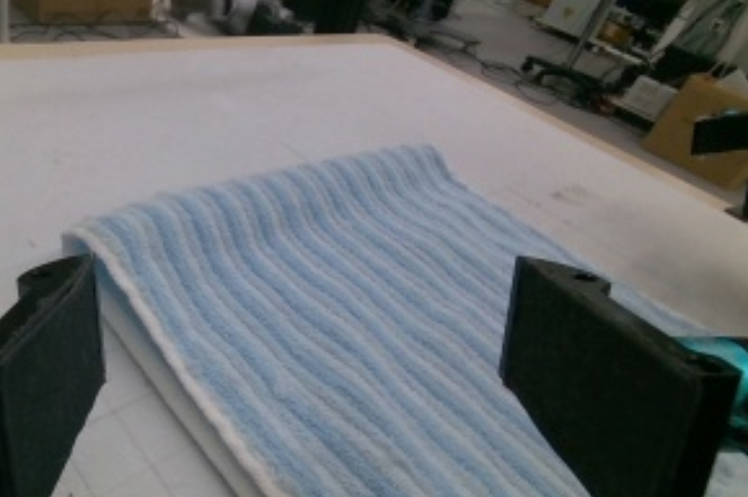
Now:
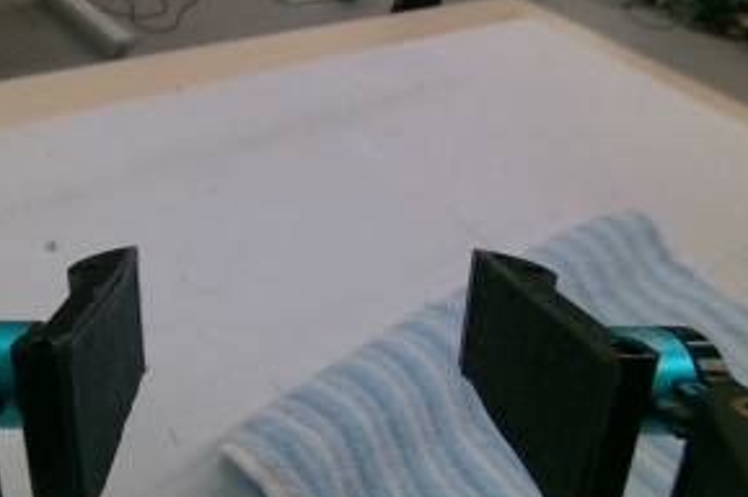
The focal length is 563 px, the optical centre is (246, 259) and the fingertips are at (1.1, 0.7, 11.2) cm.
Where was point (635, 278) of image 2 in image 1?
[419, 184]
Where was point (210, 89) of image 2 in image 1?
[101, 58]
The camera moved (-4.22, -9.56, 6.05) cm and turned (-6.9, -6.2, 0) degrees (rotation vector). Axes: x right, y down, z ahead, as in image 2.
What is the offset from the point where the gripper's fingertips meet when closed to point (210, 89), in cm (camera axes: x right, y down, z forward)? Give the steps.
In image 1: (101, 58)
Lens distortion: small
Without the rotation = (101, 58) rotated by (6.9, 6.2, 0) degrees = (159, -17)
Parallax in y = -17 - 89 = -106 px
Pixels from centre = -17 - 259 = -276 px
Depth = (focal length * move down - pixels from centre * move ahead) / parallax = (563 * (-9.56) - (-276) * 6.05) / (-106) = (-5382.28 - (-1669.8)) / (-106) = -3712.48 / (-106) = 35.0 cm
Right of the camera = (x - centre x) * depth / focal length = (210 - 246) * 35.0 / 563 = -2.2 cm
Down from the camera = (y - centre y) * depth / focal length = (89 - 259) * 35.0 / 563 = -10.6 cm
Offset = (right, down, depth) - fingertips = (-2.2, -10.6, 35.0) - (1.1, 0.7, 11.2) = (-3.3, -11.3, 23.8) cm
If I closed now, would that point be between the fingertips? no
